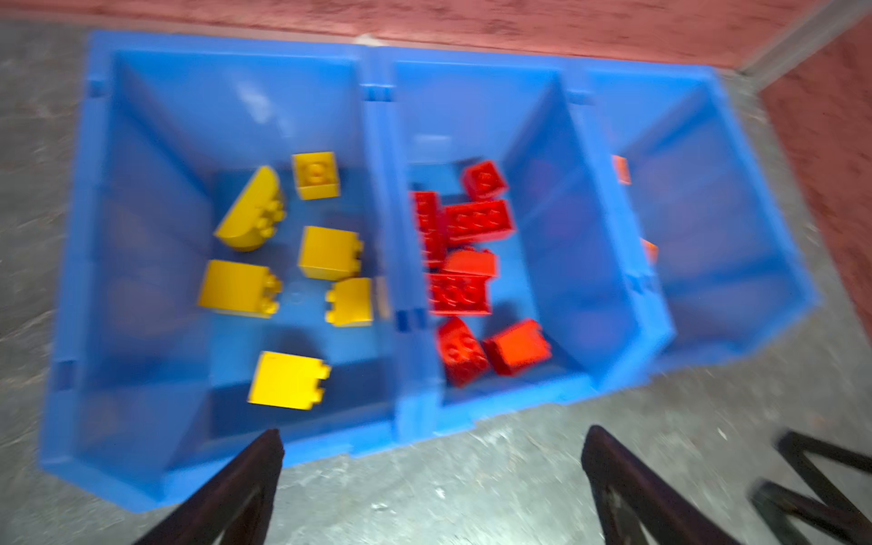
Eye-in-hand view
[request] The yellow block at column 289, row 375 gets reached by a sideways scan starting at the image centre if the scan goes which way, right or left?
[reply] left
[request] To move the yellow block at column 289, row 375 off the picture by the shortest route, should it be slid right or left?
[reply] left
